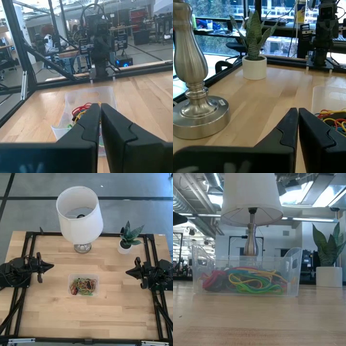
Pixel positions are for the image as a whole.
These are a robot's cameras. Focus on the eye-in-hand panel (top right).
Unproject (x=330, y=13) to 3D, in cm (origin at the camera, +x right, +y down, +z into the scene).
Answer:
(24.1, -24.7, 50.0)

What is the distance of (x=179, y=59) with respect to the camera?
302 mm

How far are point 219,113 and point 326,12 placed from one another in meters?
0.47

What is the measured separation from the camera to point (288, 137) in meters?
0.06

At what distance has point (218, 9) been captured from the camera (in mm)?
2540

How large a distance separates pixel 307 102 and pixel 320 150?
1.359 ft

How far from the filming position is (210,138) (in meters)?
0.33

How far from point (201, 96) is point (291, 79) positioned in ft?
1.22

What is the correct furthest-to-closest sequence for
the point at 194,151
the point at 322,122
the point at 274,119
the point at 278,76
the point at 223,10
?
the point at 223,10, the point at 278,76, the point at 274,119, the point at 322,122, the point at 194,151

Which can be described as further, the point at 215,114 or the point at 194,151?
the point at 215,114

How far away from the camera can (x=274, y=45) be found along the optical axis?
2314mm

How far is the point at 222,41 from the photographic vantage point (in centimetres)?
270.7

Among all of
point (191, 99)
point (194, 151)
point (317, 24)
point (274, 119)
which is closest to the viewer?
point (194, 151)

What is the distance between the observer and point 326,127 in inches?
2.85

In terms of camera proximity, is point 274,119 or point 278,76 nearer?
point 274,119

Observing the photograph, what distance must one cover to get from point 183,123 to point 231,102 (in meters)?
0.15

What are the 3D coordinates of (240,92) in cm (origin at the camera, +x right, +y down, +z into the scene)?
(-5.8, 2.1, 50.8)

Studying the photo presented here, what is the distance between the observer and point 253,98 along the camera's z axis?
1.570 ft

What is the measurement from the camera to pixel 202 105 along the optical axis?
1.151ft

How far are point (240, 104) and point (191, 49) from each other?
0.659 ft

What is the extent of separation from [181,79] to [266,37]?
344mm

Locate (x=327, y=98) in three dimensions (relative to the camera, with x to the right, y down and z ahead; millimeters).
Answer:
(216, 38, 474)

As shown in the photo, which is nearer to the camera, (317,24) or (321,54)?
(317,24)
